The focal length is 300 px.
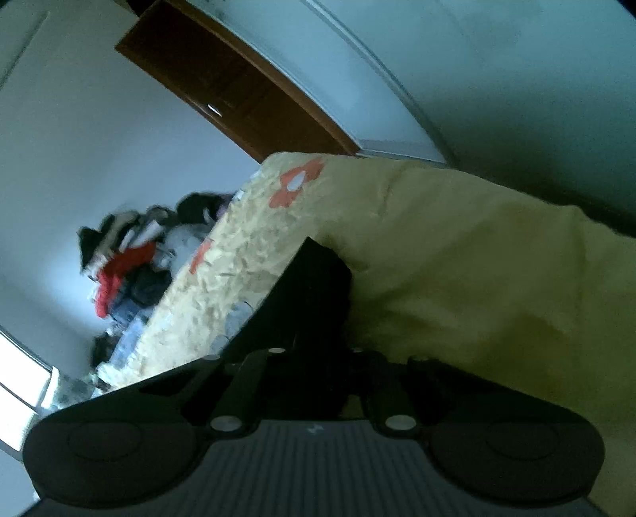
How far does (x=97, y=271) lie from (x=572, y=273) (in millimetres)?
2521

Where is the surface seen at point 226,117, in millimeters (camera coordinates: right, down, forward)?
(-721, -1181, 2032)

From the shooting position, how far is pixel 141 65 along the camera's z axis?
1641mm

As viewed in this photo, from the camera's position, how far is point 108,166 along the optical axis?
6.276 feet

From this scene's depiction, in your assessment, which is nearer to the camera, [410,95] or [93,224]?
[410,95]

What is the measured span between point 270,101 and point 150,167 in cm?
110.8

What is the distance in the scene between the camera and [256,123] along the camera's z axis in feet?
6.936

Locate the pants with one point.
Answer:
(310, 286)

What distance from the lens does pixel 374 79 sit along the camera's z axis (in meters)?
0.637

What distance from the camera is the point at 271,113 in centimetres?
210.3

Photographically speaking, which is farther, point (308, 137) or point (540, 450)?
point (308, 137)

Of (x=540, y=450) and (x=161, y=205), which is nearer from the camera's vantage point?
(x=540, y=450)

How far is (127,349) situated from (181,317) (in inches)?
33.45

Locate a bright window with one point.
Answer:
(20, 382)

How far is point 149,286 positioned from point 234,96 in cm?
154.5

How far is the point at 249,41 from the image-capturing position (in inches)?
38.63

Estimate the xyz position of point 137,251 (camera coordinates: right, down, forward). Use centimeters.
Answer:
(-127.8, -12.0, 182.0)

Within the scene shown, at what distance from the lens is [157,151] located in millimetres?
2007

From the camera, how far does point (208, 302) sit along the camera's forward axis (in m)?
0.361
